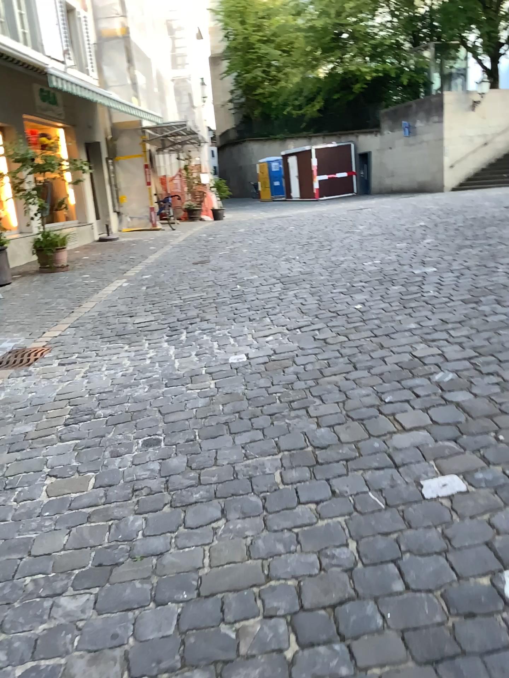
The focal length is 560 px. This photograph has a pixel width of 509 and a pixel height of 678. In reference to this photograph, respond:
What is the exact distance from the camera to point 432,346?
3449 millimetres

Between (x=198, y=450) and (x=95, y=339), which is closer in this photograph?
(x=198, y=450)

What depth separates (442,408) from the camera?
2.68m

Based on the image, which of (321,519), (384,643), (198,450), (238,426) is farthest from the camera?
(238,426)

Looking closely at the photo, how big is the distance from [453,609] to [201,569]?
0.79 meters

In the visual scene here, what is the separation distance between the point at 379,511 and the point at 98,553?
102 centimetres

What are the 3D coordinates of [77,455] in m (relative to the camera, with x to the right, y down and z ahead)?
(-0.87, 0.61, 2.77)

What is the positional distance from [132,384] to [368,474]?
1853mm

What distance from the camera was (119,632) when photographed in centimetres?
166

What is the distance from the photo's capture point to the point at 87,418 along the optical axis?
126 inches

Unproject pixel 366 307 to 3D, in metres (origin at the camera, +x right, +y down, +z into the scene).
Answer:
(0.90, -0.19, 4.50)

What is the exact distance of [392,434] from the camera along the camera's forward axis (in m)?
2.52

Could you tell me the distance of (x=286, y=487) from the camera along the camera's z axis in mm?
2260

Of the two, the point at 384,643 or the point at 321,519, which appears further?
the point at 321,519

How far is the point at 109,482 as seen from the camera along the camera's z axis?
8.17 ft

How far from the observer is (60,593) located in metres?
1.86

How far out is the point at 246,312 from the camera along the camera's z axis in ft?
16.2

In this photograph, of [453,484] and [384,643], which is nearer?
[384,643]

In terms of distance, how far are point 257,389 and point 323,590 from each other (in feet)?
5.27

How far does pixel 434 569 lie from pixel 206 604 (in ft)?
2.30

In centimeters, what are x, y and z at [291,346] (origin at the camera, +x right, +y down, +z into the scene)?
(26, 11, 387)

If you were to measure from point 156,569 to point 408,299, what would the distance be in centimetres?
323

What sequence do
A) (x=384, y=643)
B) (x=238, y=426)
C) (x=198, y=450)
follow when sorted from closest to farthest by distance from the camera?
(x=384, y=643), (x=198, y=450), (x=238, y=426)
